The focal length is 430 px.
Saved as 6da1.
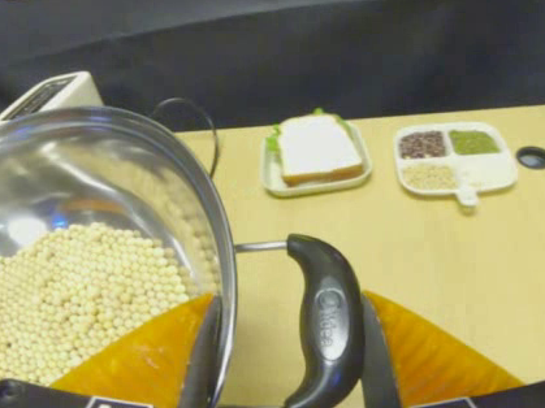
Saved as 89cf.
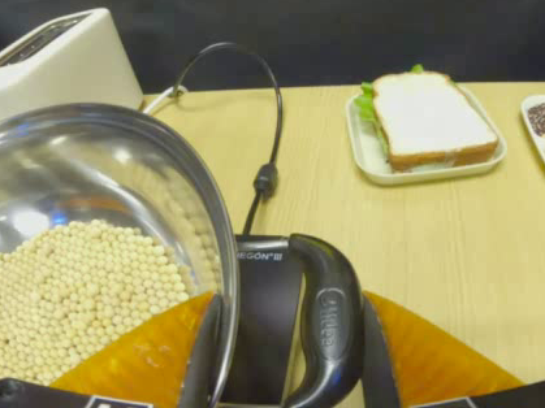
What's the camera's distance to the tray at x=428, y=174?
35.5 centimetres

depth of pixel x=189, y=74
62.1 centimetres

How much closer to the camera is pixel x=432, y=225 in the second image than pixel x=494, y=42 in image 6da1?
31.6 centimetres

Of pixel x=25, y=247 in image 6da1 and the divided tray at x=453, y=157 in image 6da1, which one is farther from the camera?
The divided tray at x=453, y=157 in image 6da1

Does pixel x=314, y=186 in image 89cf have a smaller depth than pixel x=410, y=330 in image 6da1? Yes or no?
No

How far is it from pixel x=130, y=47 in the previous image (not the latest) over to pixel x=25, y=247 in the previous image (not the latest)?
61.3 centimetres

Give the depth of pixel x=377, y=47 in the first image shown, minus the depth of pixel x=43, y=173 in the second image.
44.3 centimetres

